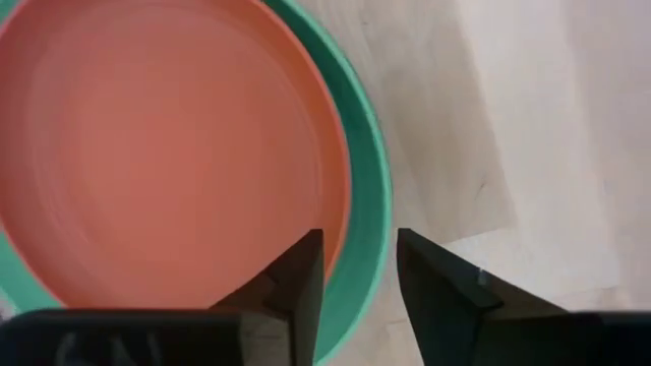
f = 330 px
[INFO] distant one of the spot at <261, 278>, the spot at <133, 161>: The spot at <133, 161>.
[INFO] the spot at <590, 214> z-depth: 18 centimetres.
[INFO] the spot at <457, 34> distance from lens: 17 centimetres.
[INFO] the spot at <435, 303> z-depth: 8 centimetres.
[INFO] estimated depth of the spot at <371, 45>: 18 centimetres.
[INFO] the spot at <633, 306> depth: 19 centimetres.
